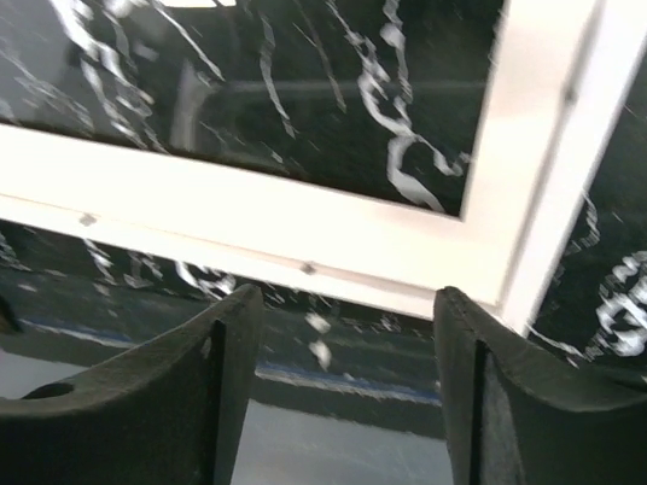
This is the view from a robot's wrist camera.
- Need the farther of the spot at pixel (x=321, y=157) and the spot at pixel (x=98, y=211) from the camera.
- The spot at pixel (x=98, y=211).
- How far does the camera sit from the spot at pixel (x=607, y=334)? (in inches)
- Approximately 10 inches.
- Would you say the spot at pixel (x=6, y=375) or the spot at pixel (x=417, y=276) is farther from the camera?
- The spot at pixel (x=6, y=375) is the more distant one.
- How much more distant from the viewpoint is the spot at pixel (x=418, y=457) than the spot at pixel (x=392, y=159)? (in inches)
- The spot at pixel (x=418, y=457) is farther by 7 inches.
